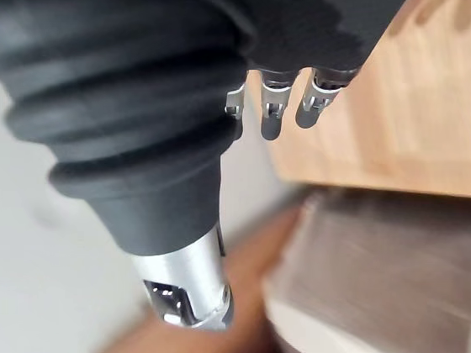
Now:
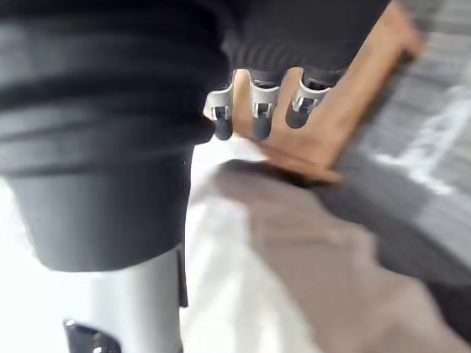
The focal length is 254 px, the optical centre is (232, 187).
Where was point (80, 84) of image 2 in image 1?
on the gripper
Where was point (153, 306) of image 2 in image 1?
on the gripper
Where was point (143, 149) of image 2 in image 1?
on the gripper
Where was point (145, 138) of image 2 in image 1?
on the gripper
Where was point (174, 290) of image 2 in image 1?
on the gripper
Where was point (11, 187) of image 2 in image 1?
on the gripper
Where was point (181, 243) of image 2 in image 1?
on the gripper
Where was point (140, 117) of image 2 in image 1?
on the gripper
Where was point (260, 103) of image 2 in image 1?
moved
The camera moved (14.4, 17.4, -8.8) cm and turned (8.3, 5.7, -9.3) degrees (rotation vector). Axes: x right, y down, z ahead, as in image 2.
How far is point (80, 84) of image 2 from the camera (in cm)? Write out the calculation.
Match in image 1: it moves with the camera, so can't triangulate
Depth by eye ≈ 4.6 cm
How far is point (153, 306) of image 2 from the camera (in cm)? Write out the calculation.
Match in image 1: it moves with the camera, so can't triangulate
Depth by eye ≈ 6.8 cm
